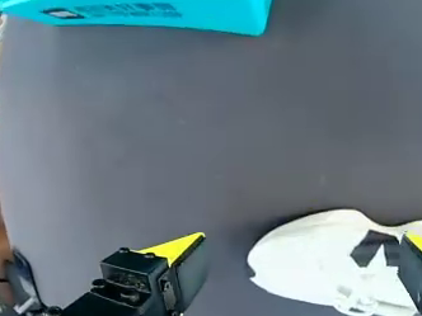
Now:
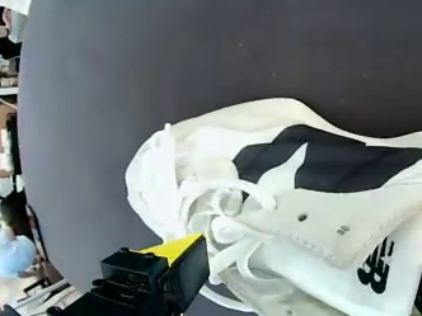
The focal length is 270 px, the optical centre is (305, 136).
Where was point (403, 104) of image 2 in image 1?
[405, 210]
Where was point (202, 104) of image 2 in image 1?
[290, 208]
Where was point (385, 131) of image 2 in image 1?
[395, 222]
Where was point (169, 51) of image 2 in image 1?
[259, 167]
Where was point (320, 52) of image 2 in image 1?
[370, 185]
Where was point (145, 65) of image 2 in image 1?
[231, 172]
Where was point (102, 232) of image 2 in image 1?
hidden
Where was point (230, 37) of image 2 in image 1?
[314, 168]
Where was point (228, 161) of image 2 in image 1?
[345, 256]
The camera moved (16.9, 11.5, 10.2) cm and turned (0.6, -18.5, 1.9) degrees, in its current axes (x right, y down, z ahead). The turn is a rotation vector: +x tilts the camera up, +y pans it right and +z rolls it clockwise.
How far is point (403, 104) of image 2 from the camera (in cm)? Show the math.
Same point in image 1: (405, 210)
Lens distortion: too large to triangulate
Depth by eye ≈ 16.6 cm
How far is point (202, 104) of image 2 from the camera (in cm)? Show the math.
Same point in image 1: (290, 208)
Lens distortion: too large to triangulate
Depth by eye ≈ 20.3 cm
